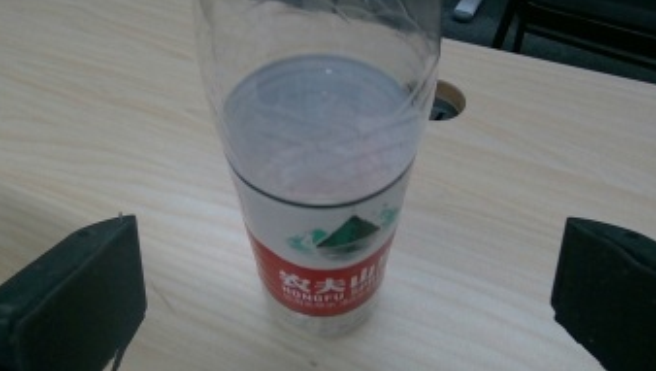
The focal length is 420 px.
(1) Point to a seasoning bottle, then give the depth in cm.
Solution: Can't see any seasoning bottle
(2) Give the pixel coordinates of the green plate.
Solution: Not found
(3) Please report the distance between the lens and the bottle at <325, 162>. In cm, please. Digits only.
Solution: 10.7
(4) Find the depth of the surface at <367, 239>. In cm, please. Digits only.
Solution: 13.8
